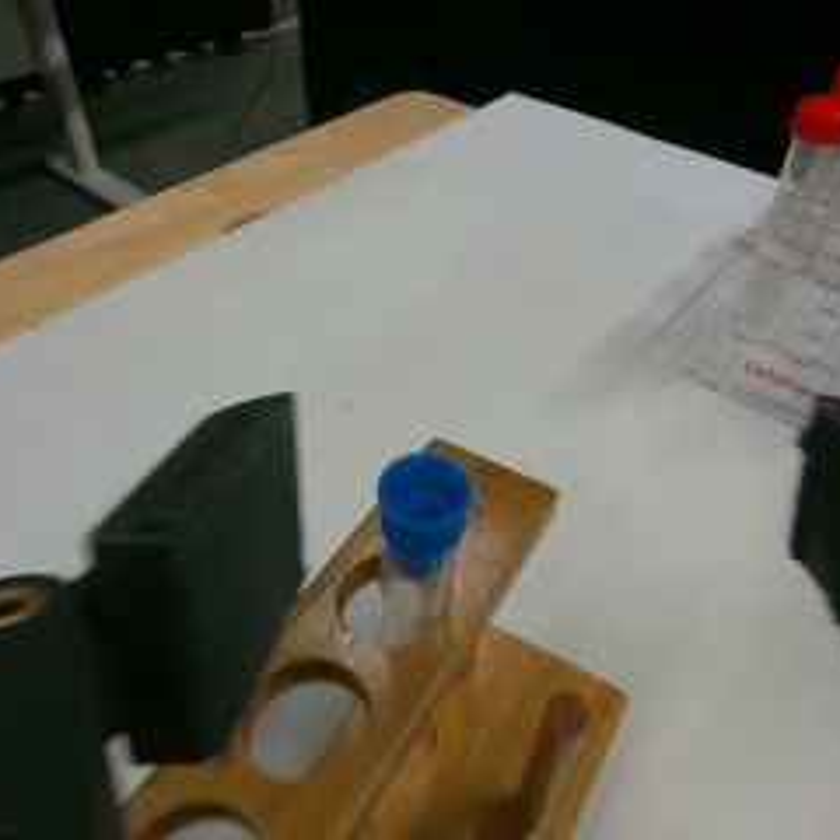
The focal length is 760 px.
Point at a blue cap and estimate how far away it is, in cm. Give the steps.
Pixel: (425, 484)
Opposite edges: (427, 453), (427, 575)
Size in the image = 575 - 453 = 122 px
Actual size ~ 2.1 cm
Distance = focal length * actual size / size in the image = 760 * 2.1 / 122 = 13.1 cm
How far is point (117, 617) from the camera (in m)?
0.07
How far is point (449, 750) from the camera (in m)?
0.20
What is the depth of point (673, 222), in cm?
45.9
